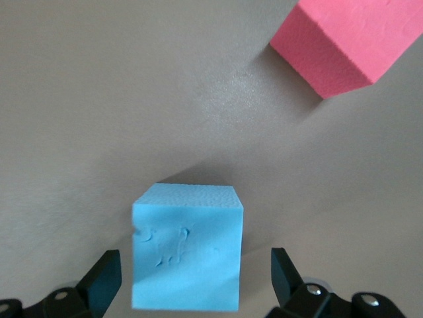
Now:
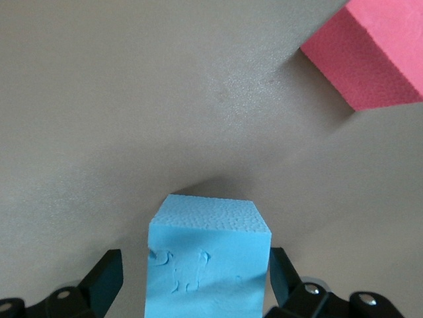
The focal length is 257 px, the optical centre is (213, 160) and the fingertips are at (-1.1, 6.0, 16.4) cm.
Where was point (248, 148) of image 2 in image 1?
[226, 137]
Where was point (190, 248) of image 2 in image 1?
[171, 224]
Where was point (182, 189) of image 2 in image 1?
[167, 178]
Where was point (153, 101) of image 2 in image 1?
[136, 97]
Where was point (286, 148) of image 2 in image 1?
[262, 136]
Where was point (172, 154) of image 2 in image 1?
[156, 145]
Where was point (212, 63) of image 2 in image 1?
[189, 61]
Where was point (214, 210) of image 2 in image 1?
[195, 193]
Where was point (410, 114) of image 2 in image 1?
[373, 99]
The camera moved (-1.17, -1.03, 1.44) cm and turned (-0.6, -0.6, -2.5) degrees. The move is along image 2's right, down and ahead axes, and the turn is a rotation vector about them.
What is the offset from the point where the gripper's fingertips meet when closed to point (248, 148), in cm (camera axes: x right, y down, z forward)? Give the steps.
In image 1: (226, 137)
Lens distortion: small
With the camera's turn undone = (226, 137) rotated by (0.6, 0.6, 2.5) degrees = (230, 135)
Parallax in x = 230 - 248 = -18 px
Pixels from centre = 230 - 213 = 17 px
Depth = (focal length × move right - pixels from centre × move ahead) / parallax = (257 × (-1.17) - 17 × 1.44) / (-18) = (-300.69 - 24.48) / (-18) = -325.17 / (-18) = 18.1 cm
Right of the camera = (x - centre x) × depth / focal length = (248 - 213) × 18.1 / 257 = 2.5 cm
Down from the camera = (y - centre y) × depth / focal length = (148 - 160) × 18.1 / 257 = -0.8 cm
From the fingertips = (right, down, depth) - fingertips = (2.5, -0.8, 18.1) - (-1.1, 6.0, 16.4) = (3.6, -6.8, 1.7) cm
If I closed now, would that point be between the fingertips? no
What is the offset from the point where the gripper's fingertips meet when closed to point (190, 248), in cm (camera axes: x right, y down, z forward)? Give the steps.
In image 1: (171, 224)
Lens distortion: small
With the camera's turn undone = (171, 224) rotated by (0.6, 0.6, 2.5) degrees = (171, 219)
Parallax in y = 219 - 248 = -29 px
Pixels from centre = 219 - 160 = 59 px
Depth = (focal length × move down - pixels from centre × move ahead) / parallax = (257 × (-1.03) - 59 × 1.44) / (-29) = (-264.71 - 84.96) / (-29) = -349.67 / (-29) = 12.1 cm
Right of the camera = (x - centre x) × depth / focal length = (190 - 213) × 12.1 / 257 = -1.1 cm
Down from the camera = (y - centre y) × depth / focal length = (248 - 160) × 12.1 / 257 = 4.1 cm
From the fingertips = (right, down, depth) - fingertips = (-1.1, 4.1, 12.1) - (-1.1, 6.0, 16.4) = (0.0, -1.9, -4.3) cm
If I closed now, would that point be between the fingertips? no
